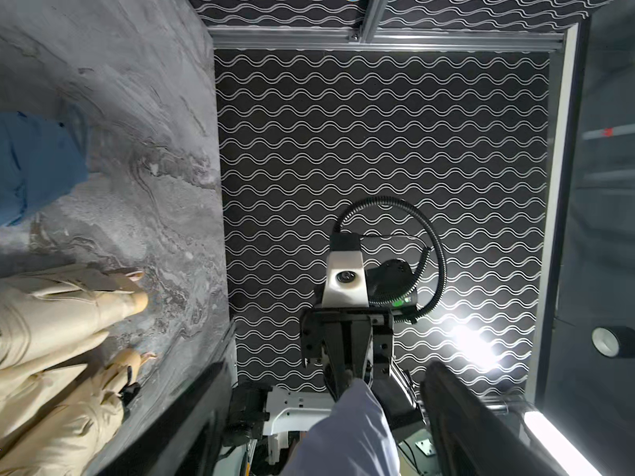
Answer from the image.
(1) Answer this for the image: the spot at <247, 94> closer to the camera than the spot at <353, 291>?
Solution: Nope.
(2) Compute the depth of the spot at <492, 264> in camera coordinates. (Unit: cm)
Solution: Roughly 78.0 cm.
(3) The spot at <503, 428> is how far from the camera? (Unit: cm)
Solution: Roughly 6.4 cm.
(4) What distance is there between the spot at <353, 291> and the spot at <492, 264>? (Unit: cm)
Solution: Roughly 70.1 cm.
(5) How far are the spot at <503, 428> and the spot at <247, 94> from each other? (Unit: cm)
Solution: Roughly 82.1 cm.
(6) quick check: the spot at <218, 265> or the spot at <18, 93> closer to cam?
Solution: The spot at <18, 93>.
